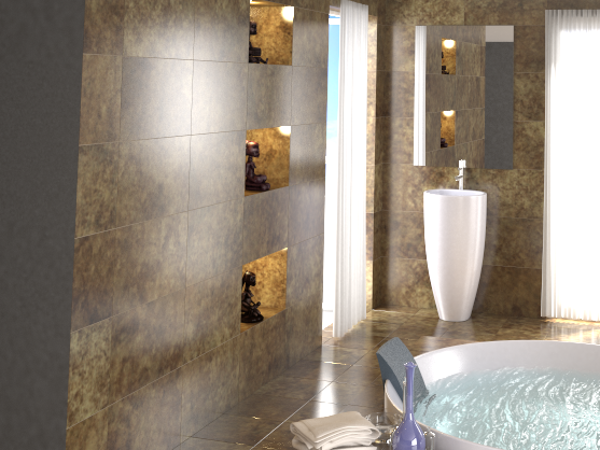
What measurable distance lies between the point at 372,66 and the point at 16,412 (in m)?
3.90

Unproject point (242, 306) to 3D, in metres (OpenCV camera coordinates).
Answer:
(-0.31, 0.43, 5.49)

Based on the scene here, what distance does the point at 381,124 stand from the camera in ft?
23.6

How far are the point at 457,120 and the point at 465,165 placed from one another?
1.13ft

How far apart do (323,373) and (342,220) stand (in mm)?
1063

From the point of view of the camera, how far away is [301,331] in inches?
237

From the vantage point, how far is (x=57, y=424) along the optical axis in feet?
12.9

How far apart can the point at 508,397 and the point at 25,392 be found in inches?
94.5

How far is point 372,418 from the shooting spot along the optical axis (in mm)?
4507

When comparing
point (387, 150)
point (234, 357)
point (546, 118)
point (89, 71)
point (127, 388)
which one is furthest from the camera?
point (387, 150)

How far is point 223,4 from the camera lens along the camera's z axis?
4.70 metres

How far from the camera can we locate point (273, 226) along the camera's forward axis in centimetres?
550

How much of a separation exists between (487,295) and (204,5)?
3.56m

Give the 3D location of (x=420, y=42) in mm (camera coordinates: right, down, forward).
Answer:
(918, -1378, 7027)

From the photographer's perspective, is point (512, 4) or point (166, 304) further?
point (512, 4)

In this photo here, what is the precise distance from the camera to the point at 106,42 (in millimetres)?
3829

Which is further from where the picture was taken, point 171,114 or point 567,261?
point 567,261

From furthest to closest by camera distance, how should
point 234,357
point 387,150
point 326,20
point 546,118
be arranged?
point 387,150
point 546,118
point 326,20
point 234,357

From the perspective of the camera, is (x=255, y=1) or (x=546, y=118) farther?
(x=546, y=118)

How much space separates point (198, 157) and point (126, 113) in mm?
669

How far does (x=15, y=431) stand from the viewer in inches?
158

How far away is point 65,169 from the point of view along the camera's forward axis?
3.79 meters

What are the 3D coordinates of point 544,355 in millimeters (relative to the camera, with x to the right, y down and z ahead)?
(1413, 742, 5569)
